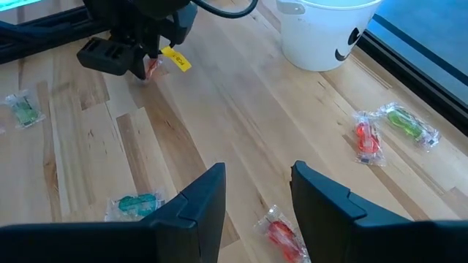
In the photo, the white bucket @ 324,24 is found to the right of the gripper.
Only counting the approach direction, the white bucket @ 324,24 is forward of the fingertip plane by 23 cm.
